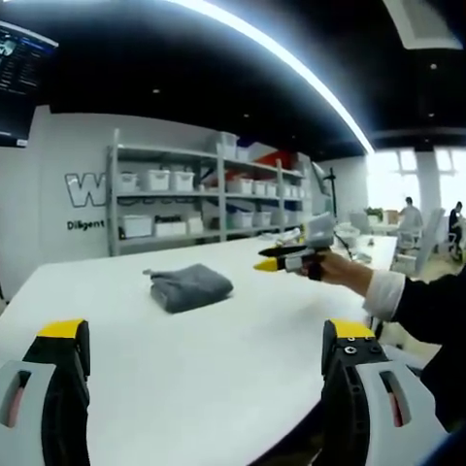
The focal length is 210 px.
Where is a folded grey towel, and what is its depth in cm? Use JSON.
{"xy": [190, 287], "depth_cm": 50.5}
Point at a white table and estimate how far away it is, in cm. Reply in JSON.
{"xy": [180, 369], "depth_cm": 26.6}
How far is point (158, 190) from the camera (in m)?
2.38
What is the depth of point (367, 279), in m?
0.32
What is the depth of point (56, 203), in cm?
218.6
